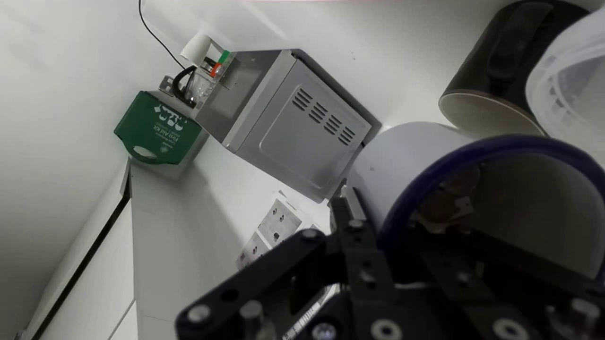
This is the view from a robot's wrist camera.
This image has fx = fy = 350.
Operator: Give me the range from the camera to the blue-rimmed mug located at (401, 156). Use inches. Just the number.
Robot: 5.6
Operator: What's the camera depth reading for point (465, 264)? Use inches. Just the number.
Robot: 3.8
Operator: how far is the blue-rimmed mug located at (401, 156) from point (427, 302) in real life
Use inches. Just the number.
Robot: 2.6
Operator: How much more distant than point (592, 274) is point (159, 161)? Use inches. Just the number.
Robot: 49.2
